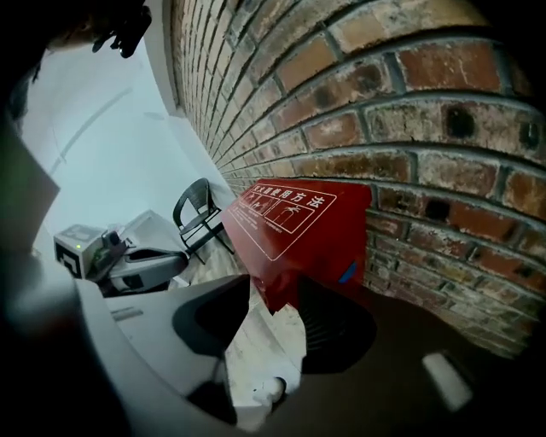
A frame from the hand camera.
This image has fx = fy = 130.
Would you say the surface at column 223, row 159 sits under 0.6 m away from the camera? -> no
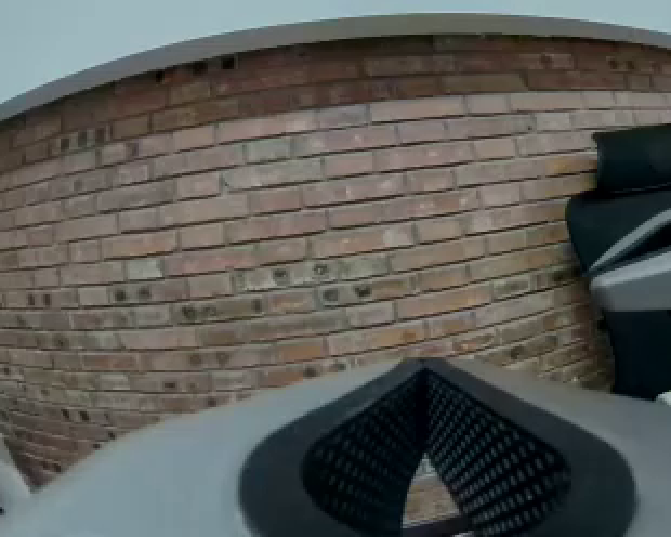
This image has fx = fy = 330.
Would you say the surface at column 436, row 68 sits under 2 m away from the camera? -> yes
